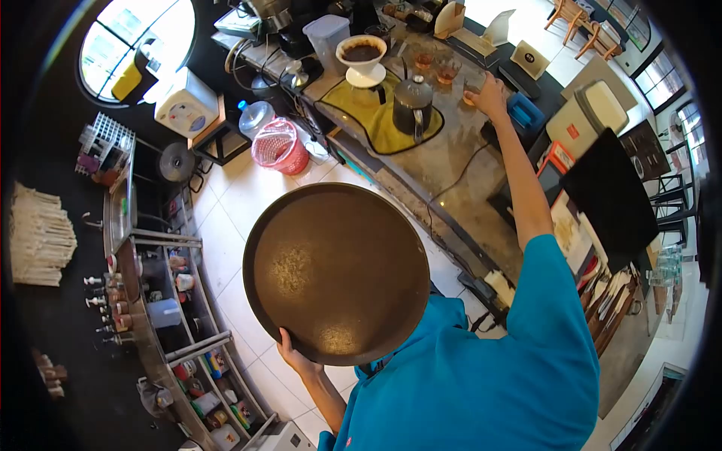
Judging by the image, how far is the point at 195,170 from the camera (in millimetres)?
1746

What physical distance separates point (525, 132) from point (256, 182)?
71.07 inches

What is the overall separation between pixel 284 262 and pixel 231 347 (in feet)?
5.55

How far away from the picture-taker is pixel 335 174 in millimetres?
1515

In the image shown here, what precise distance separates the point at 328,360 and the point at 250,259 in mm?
255

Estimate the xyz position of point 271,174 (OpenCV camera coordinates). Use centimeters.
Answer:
(-75.4, -45.4, 175.4)

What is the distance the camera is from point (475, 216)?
53.2cm

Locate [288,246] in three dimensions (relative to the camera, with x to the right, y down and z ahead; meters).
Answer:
(-0.140, 0.033, 0.415)

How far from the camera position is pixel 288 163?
53.79 inches

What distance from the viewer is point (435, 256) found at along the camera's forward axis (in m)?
1.48

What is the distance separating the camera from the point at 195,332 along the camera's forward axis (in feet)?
4.40

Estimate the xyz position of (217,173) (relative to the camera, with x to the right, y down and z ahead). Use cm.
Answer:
(-129.5, -49.8, 171.4)

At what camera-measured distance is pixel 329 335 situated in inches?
16.08

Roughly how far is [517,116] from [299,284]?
674 millimetres

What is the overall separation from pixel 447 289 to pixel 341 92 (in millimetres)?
1221

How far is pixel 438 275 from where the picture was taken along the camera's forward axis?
4.527 ft

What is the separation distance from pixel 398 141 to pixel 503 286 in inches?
18.51

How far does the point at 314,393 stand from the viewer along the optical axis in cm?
36.8
